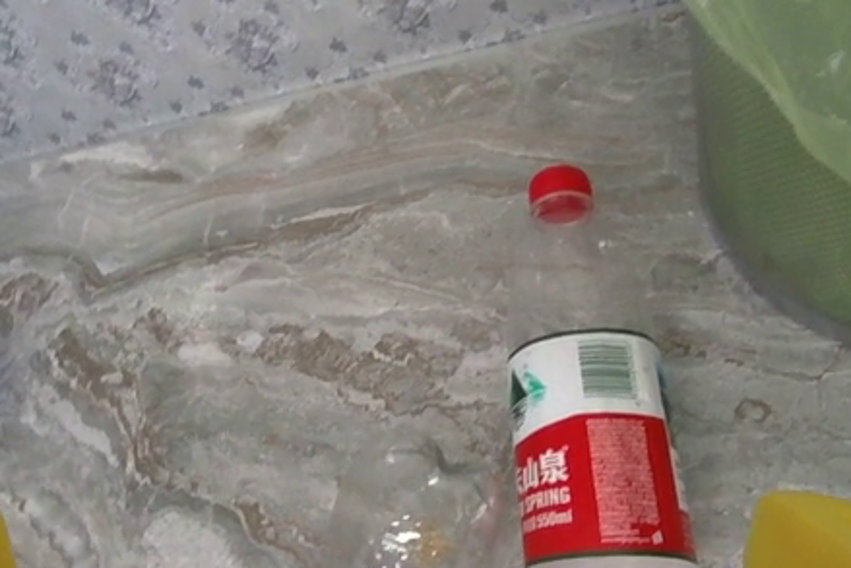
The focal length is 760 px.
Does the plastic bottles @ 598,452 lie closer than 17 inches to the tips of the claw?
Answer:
yes
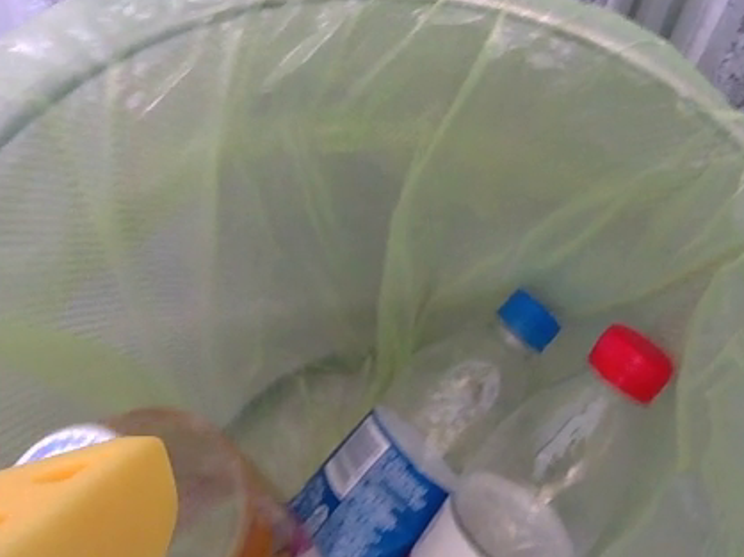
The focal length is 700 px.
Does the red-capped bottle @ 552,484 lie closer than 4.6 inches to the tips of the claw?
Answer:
no
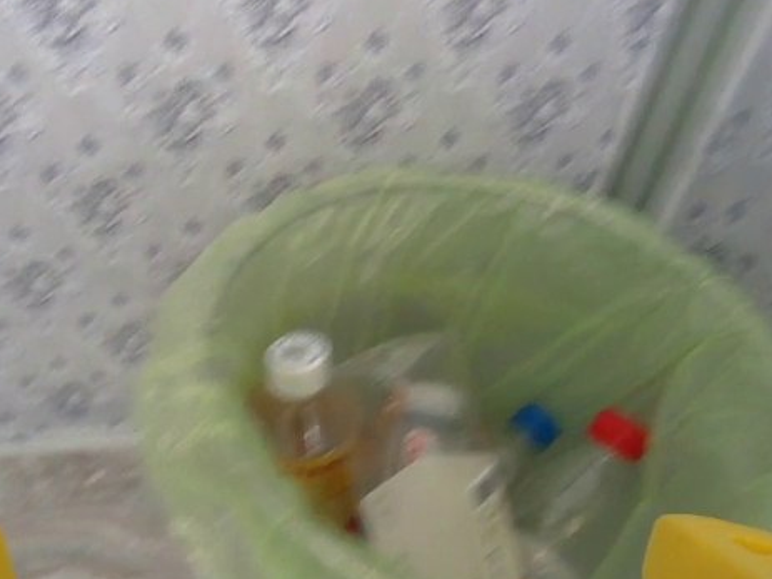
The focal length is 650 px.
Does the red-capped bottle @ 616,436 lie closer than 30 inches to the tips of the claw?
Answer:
yes
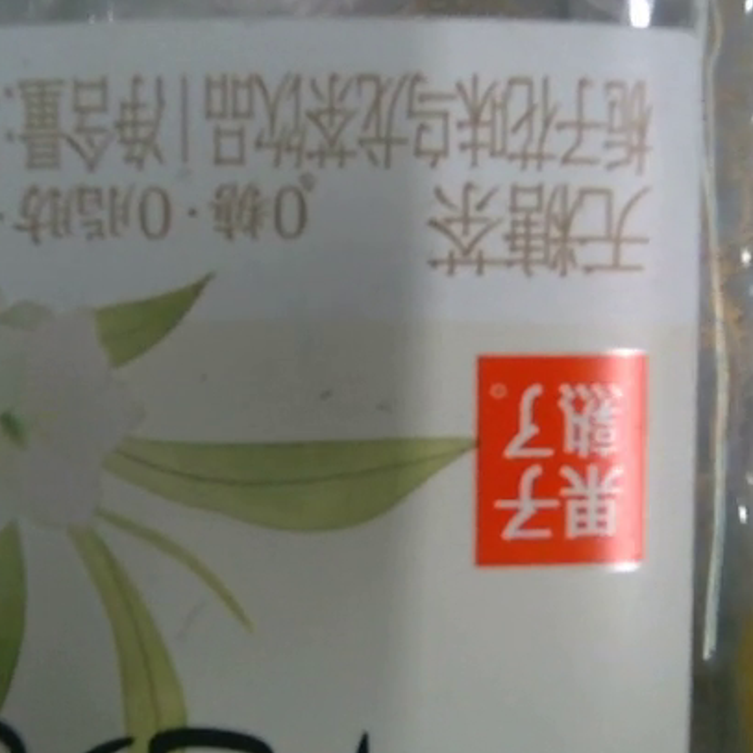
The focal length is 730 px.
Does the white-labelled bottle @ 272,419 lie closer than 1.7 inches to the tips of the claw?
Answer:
no
